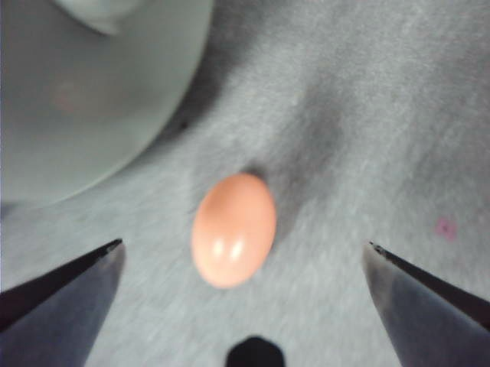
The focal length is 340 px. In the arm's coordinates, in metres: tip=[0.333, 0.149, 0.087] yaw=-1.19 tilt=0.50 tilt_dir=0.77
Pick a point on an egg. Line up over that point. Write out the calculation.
Egg: pixel (233, 228)
Where the gripper would land: (266, 240)
Error right in the picture ≈ -0.015 m
Error up in the picture ≈ 0.006 m
Picture right, in the arm's axes = (cos(yaw), sin(yaw)) = (cos(-1.19), sin(-1.19)) = (0.372, -0.928)
Picture up, in the arm's axes = (-sin(yaw), cos(yaw)) = (0.928, 0.372)
Move = error right × picture right + error up × picture up = -0.015 × (0.372, -0.928) + 0.006 × (0.928, 0.372) = (0.000, 0.016) m
New position = tip + move = (0.333, 0.149) + (0.000, 0.016) = (0.333, 0.165) m
Distance to move = √(0.000² + 0.016²) = 0.016 m
Lined up to begin with (within 0.02 m)? 0.016 < 0.02, so yes
